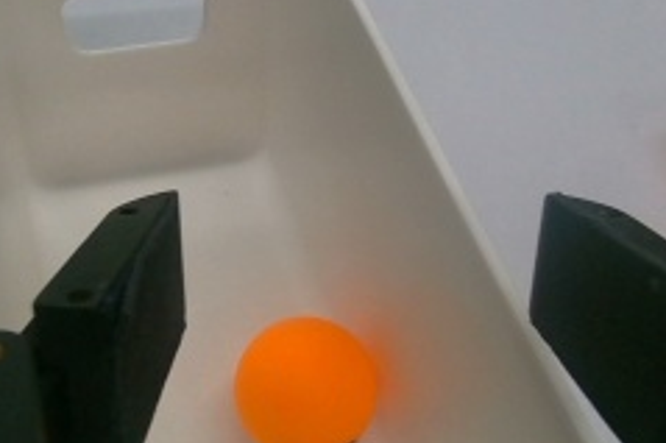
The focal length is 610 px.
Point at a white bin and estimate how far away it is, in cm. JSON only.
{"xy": [252, 112], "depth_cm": 21.7}
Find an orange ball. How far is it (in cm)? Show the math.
Position in the image: (307, 385)
Edges: (235, 390), (377, 390)
Apparent size = 377 - 235 = 142 px
Actual size ≈ 4.1 cm
Depth = focal length × actual size / apparent size = 610 × 4.1 / 142 = 17.6 cm
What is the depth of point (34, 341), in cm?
6.9
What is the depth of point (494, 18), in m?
0.307
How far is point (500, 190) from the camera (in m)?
0.253
